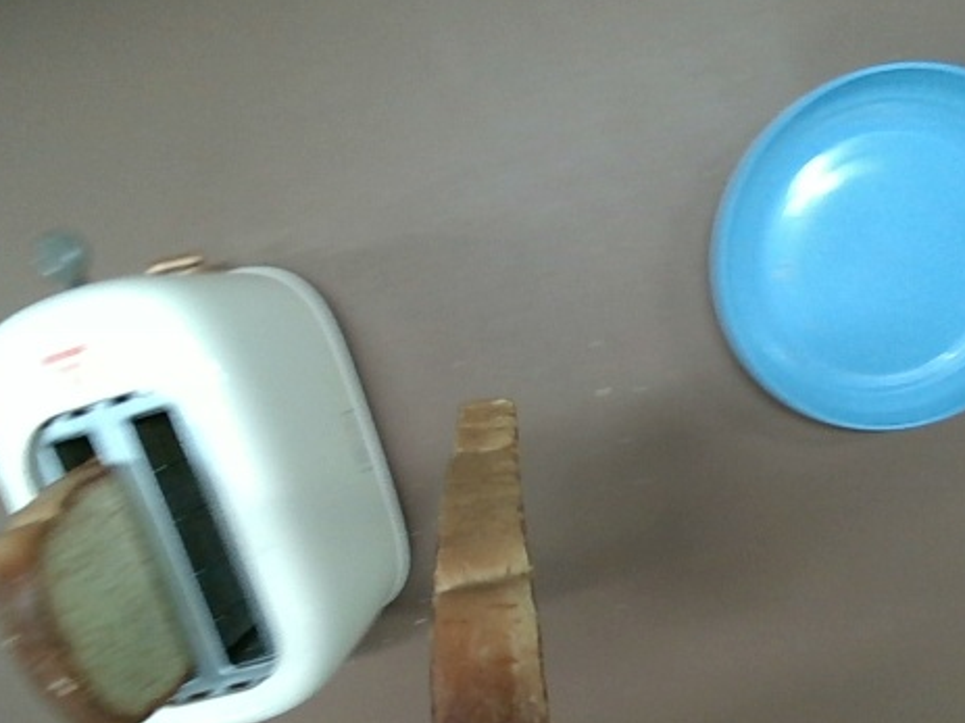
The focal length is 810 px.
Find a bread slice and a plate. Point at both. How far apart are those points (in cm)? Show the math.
Bread slice: pixel (76, 582), depth ≈ 33.0 cm
Plate: pixel (897, 253), depth ≈ 46.6 cm
Difference in the image plane ≈ 43.4 cm
Depth difference = 46.6 - 33.0 = 13.6 cm
Straight-line distance = sqrt(difference in the image plane^2 + depth difference^2) = sqrt(43.4^2 + 13.6^2) = 45.5 cm
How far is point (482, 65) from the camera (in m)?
0.463
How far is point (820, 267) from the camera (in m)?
0.470
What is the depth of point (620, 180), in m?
0.474
